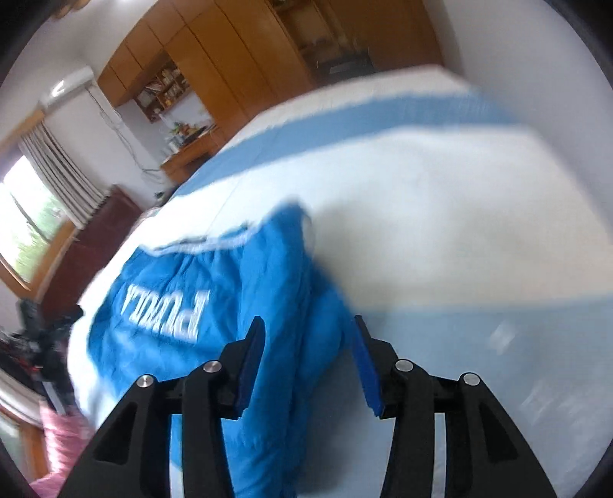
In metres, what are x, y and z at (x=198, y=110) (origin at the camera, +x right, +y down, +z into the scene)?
(-1.477, -2.072, 2.500)

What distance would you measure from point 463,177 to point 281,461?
352 millimetres

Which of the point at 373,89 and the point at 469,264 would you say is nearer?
the point at 469,264

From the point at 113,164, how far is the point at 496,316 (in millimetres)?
3359

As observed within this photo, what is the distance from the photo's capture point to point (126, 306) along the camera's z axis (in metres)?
0.316

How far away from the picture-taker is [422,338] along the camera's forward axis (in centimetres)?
16.2

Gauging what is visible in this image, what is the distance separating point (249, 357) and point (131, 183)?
3235 mm

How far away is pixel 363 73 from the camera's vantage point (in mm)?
1348

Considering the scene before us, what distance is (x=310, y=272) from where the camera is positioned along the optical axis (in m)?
0.209

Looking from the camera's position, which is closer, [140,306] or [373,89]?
[140,306]

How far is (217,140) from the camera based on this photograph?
2.241 metres

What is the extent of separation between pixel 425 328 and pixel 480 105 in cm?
56.8

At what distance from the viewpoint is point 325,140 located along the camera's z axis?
0.478m

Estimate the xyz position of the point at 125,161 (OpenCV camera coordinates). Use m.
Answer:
(-2.302, -1.274, 2.139)

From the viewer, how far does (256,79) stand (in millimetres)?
1634

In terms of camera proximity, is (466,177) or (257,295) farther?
(466,177)

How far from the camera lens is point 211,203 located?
51.6cm
